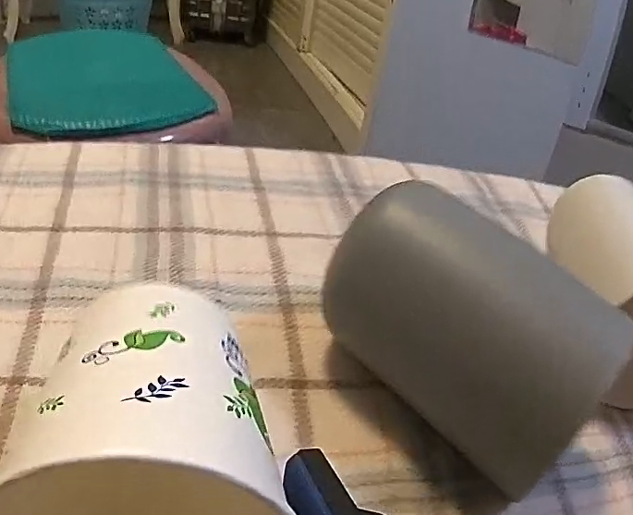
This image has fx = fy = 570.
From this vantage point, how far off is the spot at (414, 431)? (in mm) 199 millimeters
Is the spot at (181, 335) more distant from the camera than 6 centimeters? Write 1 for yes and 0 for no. 1
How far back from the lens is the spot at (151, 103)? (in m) 0.487 meters
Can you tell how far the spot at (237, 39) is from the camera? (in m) 2.353 meters
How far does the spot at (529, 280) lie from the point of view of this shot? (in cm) 17.2 centimeters
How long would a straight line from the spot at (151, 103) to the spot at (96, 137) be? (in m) 0.076 meters
